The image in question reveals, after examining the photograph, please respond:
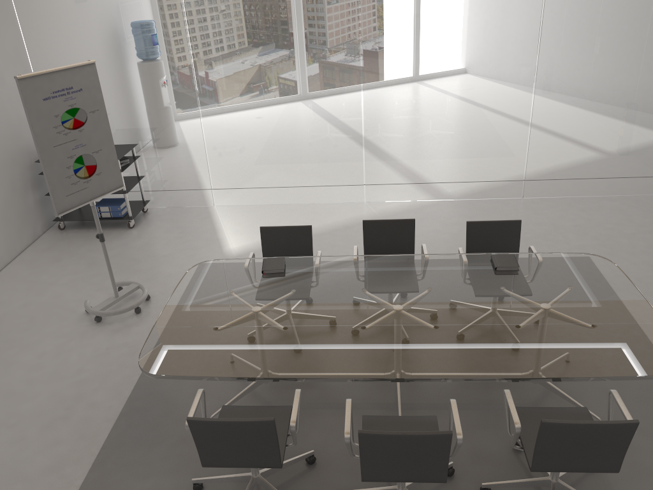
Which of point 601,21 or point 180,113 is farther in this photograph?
point 180,113

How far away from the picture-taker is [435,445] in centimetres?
256

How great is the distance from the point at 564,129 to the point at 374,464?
500 centimetres

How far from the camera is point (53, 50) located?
20.8 feet

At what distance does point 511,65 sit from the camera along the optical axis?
20.0ft

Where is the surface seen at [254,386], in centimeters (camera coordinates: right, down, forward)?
(-49, 96, 384)

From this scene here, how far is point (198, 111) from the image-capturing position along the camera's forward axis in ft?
21.5

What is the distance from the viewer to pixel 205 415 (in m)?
3.11

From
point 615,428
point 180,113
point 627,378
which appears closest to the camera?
point 615,428

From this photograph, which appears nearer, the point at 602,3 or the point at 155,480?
the point at 155,480

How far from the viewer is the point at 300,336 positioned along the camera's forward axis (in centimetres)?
334

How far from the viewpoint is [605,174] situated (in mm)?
6566

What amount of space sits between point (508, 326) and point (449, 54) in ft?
12.3

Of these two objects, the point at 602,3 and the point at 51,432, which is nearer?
the point at 51,432

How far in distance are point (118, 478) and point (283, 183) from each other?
417 centimetres

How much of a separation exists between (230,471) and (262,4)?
467 centimetres

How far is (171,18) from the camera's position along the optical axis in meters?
6.09

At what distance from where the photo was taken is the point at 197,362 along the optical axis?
3.17 m

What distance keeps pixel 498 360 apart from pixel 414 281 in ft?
3.02

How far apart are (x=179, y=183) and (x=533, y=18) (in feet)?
14.5

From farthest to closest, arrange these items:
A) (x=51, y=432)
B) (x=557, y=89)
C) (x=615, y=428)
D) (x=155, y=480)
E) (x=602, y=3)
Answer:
(x=557, y=89) > (x=602, y=3) > (x=51, y=432) > (x=155, y=480) > (x=615, y=428)

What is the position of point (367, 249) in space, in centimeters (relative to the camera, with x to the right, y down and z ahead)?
(34, 4, 462)

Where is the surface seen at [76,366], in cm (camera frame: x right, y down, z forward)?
(-193, 94, 437)
